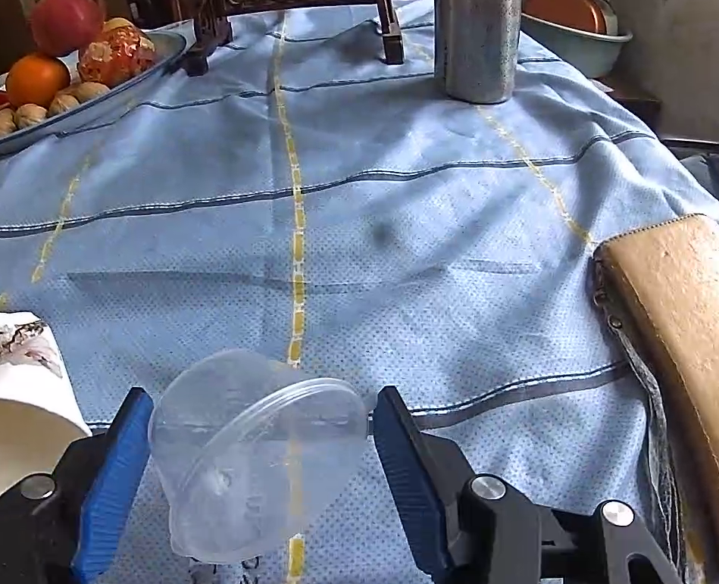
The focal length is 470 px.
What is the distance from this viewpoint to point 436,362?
0.18 meters

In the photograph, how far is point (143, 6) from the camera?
2880mm

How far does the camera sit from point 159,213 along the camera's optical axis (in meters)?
0.26

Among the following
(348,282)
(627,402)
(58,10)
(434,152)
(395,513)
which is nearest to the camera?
(395,513)

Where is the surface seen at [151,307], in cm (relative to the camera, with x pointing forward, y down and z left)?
(20.0, 0.8, 9.5)

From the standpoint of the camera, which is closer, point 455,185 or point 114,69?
point 455,185

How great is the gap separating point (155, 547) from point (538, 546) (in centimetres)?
12.5

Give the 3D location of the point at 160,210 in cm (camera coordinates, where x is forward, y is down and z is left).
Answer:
(25.9, -4.9, 11.8)

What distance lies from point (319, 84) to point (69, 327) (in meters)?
0.29

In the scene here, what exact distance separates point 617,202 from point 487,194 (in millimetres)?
81

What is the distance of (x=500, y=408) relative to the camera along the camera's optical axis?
0.544 feet

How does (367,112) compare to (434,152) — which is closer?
(434,152)

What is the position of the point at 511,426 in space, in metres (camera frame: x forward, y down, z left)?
(0.161, 0.049, -0.057)

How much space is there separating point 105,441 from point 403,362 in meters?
0.12

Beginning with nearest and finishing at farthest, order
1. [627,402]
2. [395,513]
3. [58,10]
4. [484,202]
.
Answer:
[395,513], [627,402], [484,202], [58,10]

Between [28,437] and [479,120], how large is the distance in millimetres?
337

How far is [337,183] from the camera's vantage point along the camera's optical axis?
270 millimetres

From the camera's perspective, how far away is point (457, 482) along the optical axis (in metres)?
0.08

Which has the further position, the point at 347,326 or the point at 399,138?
the point at 399,138

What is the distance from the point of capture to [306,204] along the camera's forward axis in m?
0.26

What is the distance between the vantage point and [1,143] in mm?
321

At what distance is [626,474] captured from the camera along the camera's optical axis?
140 millimetres

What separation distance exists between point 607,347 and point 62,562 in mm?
204
